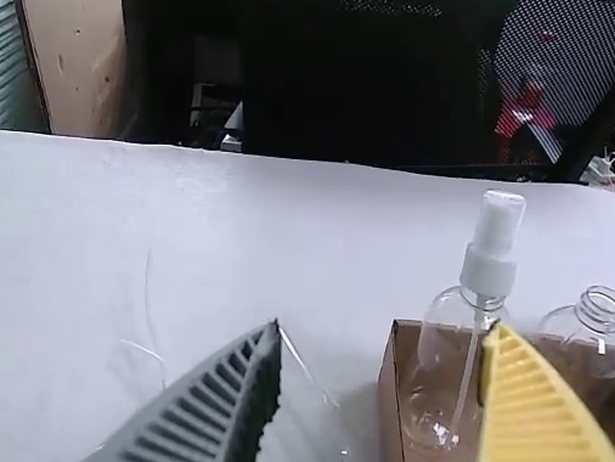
Distance of the surface at (x=173, y=438) from the lens (millimetres)? Answer in JSON.
=> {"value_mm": 89}
Could you estimate how far the surface at (x=565, y=84) is from the camera (millimetres)? Answer in JSON.
=> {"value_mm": 735}
Need the camera-distance difference: the surface at (x=124, y=220) minus the surface at (x=523, y=444). Measure in millimetres. Answer in JSON.
=> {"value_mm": 433}
From where the camera stands, is the surface at (x=384, y=373) or the surface at (x=373, y=237) closer? Answer in JSON.
=> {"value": "surface at (x=384, y=373)"}
Estimate the true distance between the surface at (x=373, y=237) and the surface at (x=523, y=444). Measure in millimetres. Answer in JSON.
=> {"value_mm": 437}
